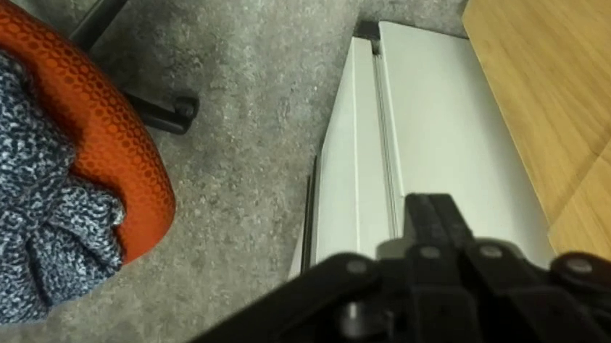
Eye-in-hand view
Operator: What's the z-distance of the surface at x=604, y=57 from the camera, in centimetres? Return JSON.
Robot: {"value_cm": 49.4}
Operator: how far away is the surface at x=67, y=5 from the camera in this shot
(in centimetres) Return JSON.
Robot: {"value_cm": 116.0}
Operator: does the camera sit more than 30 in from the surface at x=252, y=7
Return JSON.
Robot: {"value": true}
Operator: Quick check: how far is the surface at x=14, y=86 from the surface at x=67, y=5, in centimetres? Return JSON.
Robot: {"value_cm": 59.0}
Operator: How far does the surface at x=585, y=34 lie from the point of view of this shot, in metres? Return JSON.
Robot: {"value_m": 0.537}
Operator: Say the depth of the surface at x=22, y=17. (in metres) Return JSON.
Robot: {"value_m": 0.697}
